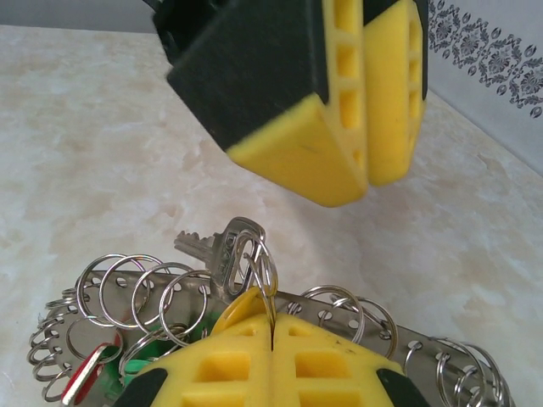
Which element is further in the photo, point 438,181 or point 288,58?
point 438,181

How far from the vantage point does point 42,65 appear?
0.379m

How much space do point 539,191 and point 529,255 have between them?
0.128 m

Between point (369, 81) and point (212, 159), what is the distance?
22.0cm

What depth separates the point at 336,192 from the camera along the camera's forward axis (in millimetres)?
99

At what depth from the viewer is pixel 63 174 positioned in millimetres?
269

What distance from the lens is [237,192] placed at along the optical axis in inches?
11.51

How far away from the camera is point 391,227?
0.975 feet

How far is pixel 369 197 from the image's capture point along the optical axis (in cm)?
32.1

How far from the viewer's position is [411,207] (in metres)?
0.322

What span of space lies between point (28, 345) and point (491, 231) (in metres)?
0.376

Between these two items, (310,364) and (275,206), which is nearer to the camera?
(310,364)

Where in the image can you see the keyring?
[269,289]

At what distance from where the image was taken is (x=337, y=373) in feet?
0.230

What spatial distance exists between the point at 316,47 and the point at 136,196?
0.234 meters

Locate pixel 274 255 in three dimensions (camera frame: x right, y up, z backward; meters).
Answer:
(0.002, -0.037, -0.252)

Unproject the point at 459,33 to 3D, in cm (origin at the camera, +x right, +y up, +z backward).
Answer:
(30.2, 27.9, -53.0)

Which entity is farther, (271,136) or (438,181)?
(438,181)
